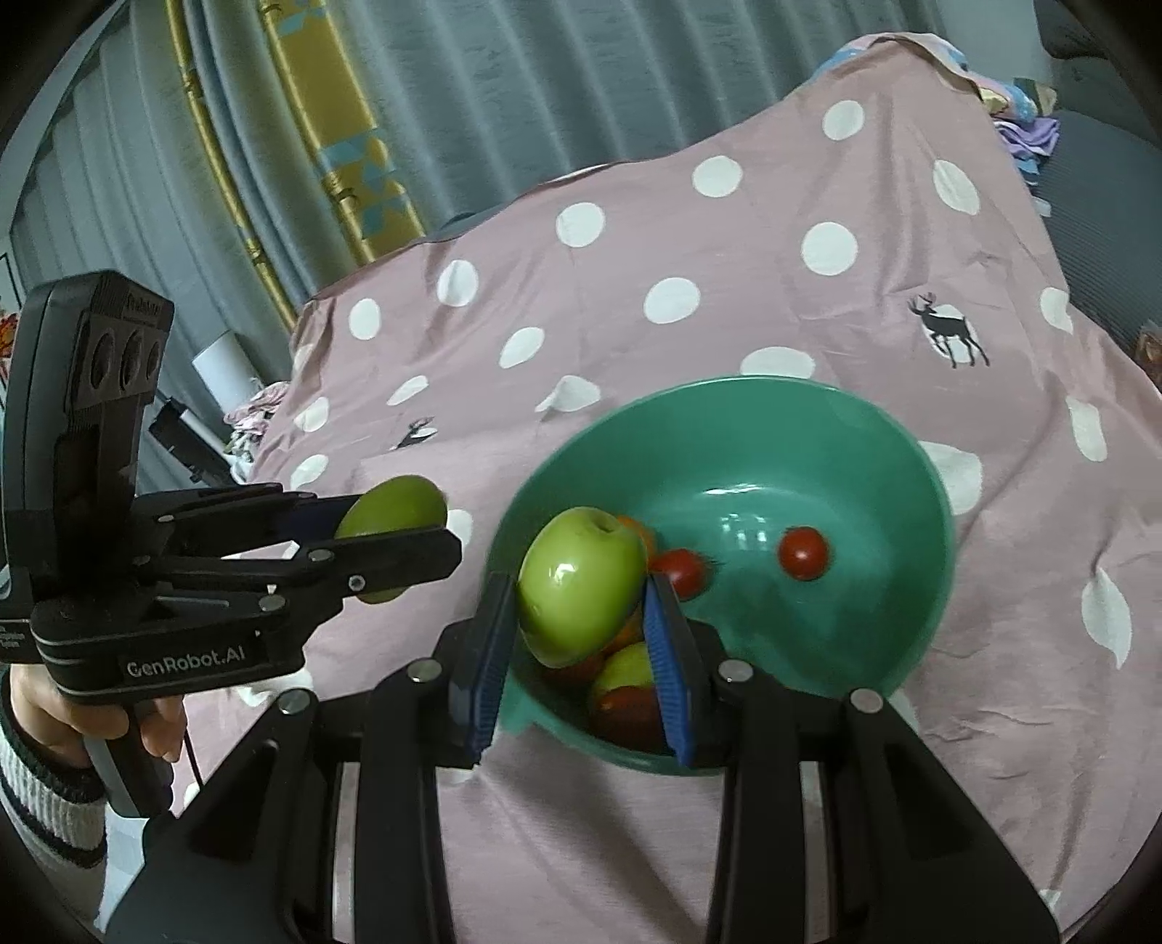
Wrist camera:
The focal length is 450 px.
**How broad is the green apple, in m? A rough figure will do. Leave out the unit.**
0.03

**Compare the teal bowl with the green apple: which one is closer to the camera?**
green apple

